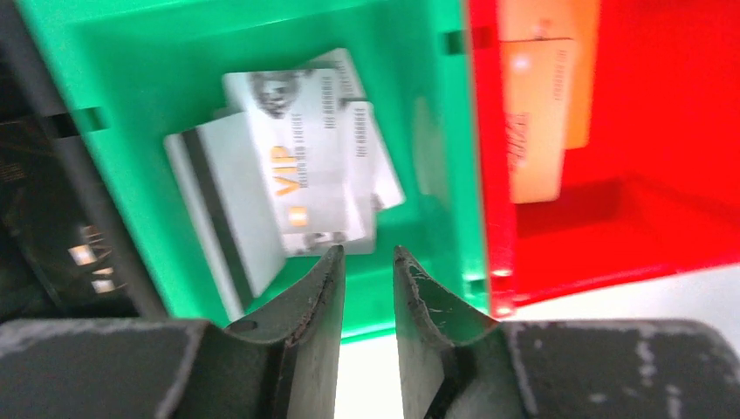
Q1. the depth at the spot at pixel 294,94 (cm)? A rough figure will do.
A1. It's about 18 centimetres away.

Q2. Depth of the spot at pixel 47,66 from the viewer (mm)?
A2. Approximately 112 millimetres.

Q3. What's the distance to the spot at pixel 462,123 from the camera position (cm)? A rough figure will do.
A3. I'd estimate 13 centimetres.

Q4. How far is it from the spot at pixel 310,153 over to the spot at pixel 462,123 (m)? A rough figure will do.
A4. ~0.09 metres

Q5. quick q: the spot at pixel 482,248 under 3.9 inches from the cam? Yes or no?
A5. No.

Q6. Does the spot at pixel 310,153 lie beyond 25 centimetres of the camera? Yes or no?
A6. No.

